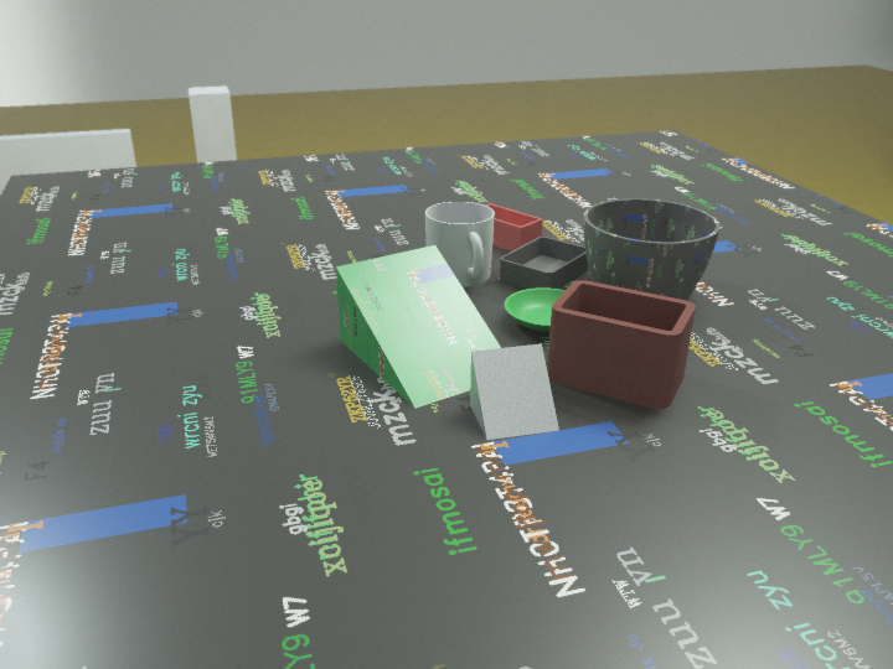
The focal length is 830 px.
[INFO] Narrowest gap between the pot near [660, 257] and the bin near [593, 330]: 0.09 meters
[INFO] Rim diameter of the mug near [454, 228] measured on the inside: 0.07 meters
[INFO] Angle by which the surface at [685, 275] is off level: 76 deg
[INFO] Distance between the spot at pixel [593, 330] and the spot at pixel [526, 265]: 0.28 meters
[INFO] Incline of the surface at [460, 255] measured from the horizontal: 88 deg
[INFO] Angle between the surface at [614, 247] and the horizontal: 85 deg
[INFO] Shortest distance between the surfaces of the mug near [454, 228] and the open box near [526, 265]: 0.01 meters
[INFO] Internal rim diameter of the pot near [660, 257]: 0.13 meters
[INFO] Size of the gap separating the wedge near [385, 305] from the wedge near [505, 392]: 0.02 meters
